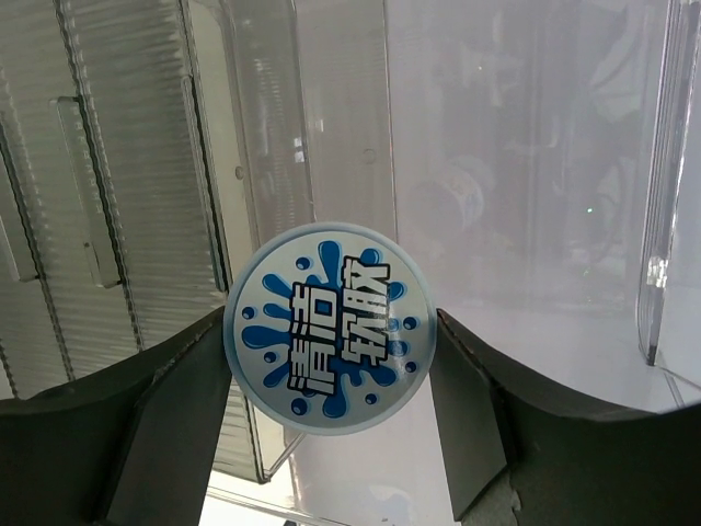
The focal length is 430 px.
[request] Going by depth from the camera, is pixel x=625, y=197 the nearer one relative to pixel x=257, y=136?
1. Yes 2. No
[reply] 1. Yes
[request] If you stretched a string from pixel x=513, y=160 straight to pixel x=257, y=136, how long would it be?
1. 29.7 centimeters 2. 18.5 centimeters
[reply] 2. 18.5 centimeters
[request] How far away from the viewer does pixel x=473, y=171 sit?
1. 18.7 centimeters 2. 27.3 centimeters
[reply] 2. 27.3 centimeters
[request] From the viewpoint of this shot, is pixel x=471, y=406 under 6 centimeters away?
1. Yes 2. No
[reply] 2. No
